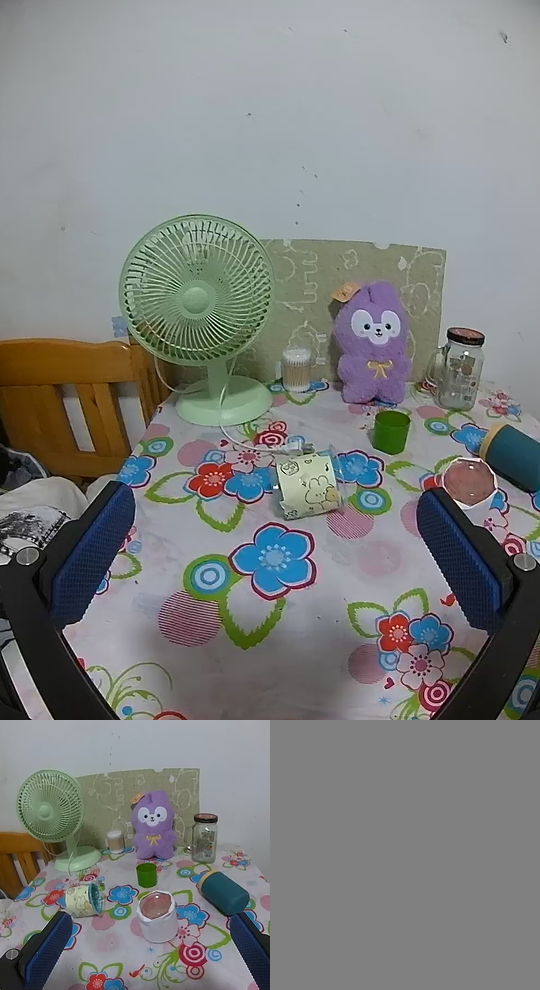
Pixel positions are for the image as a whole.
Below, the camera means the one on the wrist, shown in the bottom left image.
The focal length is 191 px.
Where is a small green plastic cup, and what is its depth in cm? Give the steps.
Pixel: (147, 875)
Opposite edges: (137, 875), (157, 875)
Size in the image = 157 - 137 = 20 px
Actual size ~ 4.9 cm
Distance from the camera = focal length * actual size / size in the image = 191 * 4.9 / 20 = 46.8 cm
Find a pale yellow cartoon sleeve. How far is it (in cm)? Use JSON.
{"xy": [84, 899], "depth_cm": 35.4}
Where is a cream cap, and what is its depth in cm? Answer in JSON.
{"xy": [204, 878], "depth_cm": 40.8}
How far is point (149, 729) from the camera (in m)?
0.527
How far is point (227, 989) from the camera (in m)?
0.215
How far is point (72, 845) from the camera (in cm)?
60.5
